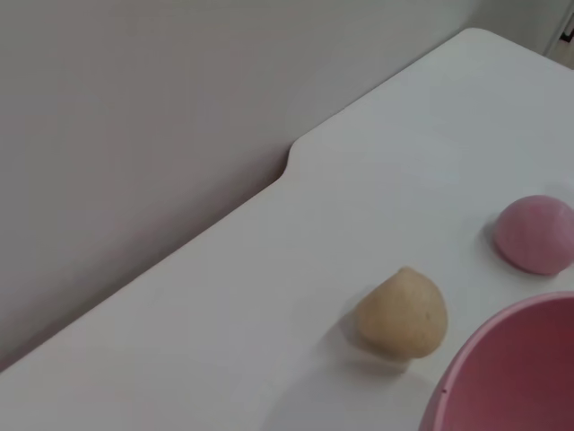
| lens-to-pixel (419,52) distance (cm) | 64 |
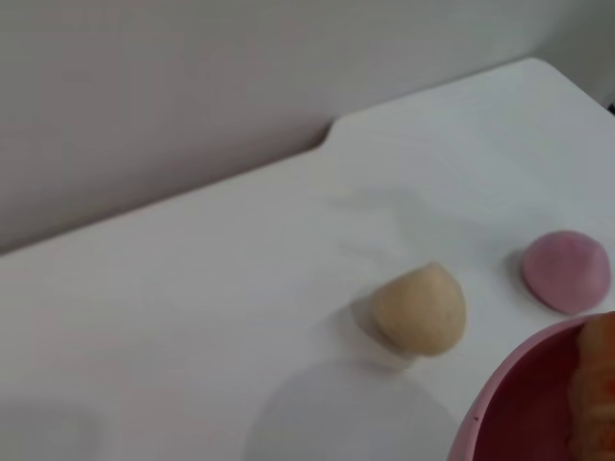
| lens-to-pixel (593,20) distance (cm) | 81 |
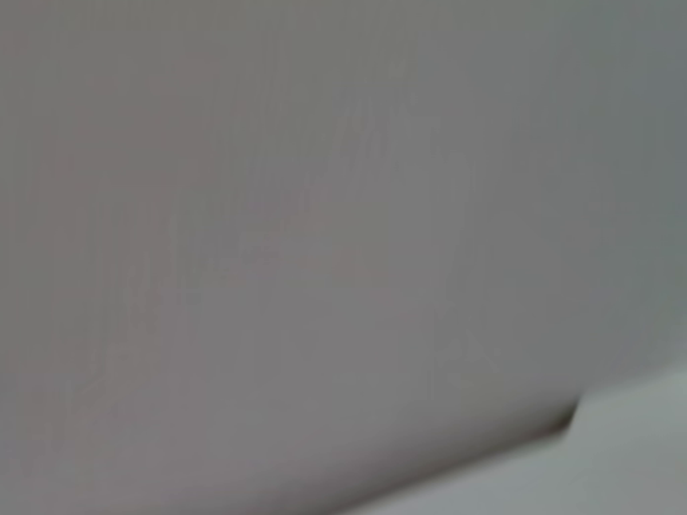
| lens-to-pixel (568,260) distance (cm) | 50 |
